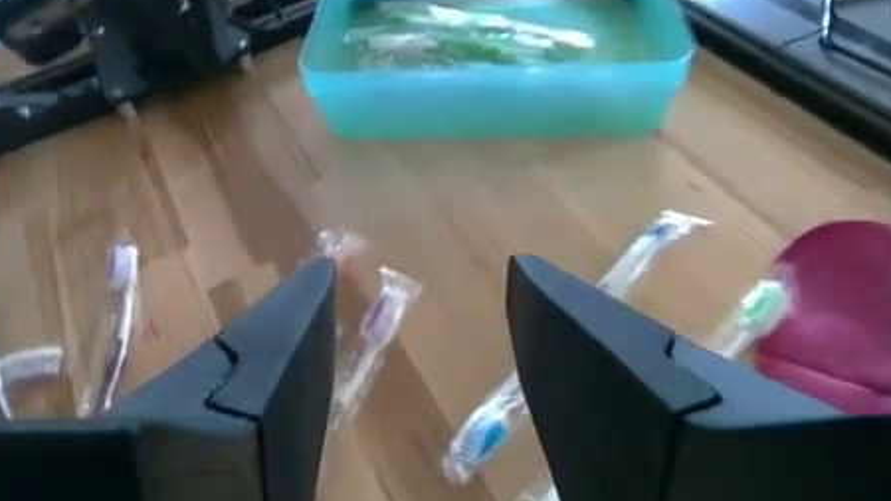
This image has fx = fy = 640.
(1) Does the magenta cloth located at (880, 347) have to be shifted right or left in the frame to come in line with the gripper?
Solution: Left.
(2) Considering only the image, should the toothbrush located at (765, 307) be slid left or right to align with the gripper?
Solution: Left.
